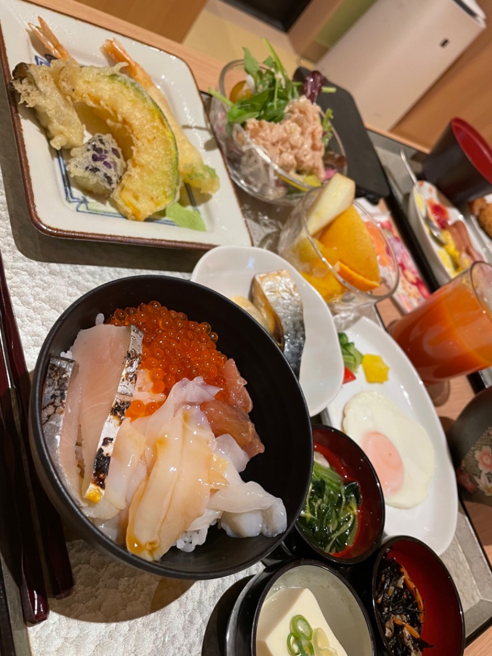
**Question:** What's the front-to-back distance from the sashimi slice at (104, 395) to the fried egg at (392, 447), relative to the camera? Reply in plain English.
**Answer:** 13.4 centimetres behind.

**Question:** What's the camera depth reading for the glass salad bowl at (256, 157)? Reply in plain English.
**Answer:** Its depth is about 41.0 centimetres.

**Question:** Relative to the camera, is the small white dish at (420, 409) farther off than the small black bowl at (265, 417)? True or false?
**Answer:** true

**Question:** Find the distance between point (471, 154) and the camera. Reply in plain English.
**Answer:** Roughly 59.0 centimetres.

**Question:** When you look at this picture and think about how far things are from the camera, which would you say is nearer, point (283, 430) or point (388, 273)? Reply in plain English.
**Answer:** Point (283, 430) is in front.

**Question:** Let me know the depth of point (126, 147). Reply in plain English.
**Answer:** It's about 36.1 centimetres away.

